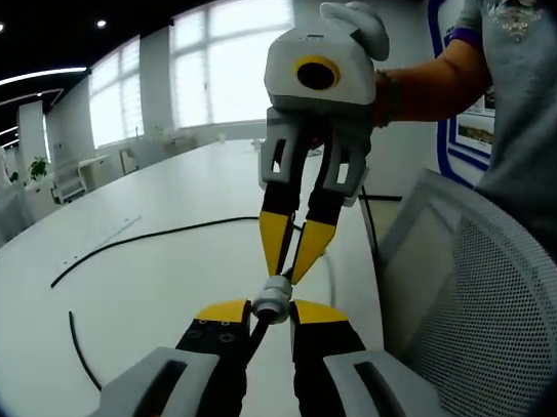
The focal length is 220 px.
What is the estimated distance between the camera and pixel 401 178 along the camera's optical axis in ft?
7.35

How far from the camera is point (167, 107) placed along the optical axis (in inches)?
102.75

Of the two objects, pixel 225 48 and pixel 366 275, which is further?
pixel 225 48

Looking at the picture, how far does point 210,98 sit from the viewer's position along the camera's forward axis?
2490 mm

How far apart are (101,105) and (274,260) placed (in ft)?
16.48

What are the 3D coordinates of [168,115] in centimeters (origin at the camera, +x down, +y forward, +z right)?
(-135.4, 265.2, -158.5)

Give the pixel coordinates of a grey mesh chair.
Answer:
(481,294)

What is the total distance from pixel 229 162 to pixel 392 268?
37.53 inches

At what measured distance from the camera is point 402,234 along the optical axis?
30.8 centimetres

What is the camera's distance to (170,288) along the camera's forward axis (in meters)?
0.29

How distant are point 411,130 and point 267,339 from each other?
2537 mm

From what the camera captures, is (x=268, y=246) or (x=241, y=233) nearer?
(x=268, y=246)

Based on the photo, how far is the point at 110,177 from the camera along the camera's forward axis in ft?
8.90

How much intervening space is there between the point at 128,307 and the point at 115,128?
169.26 inches

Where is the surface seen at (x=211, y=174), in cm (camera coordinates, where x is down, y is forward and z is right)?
(-14.3, 88.2, -28.2)

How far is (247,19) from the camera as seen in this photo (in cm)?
194.1

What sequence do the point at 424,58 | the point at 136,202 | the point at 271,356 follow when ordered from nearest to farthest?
the point at 271,356, the point at 136,202, the point at 424,58

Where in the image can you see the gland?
(272,297)

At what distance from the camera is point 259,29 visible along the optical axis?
197.7 centimetres
